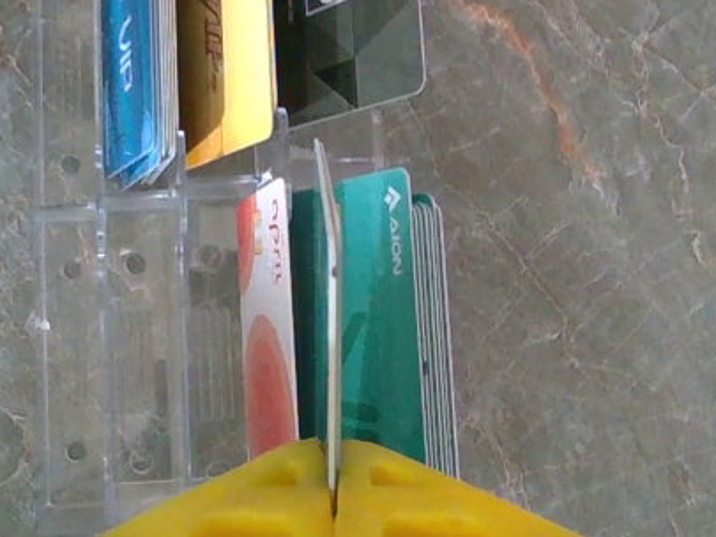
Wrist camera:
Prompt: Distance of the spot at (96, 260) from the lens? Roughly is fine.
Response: 24 cm

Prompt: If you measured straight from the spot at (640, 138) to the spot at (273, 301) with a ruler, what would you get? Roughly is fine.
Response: 18 cm

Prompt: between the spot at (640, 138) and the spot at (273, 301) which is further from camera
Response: the spot at (640, 138)

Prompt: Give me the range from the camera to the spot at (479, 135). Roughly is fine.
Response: 26 cm

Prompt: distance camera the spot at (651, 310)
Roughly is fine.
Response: 27 cm

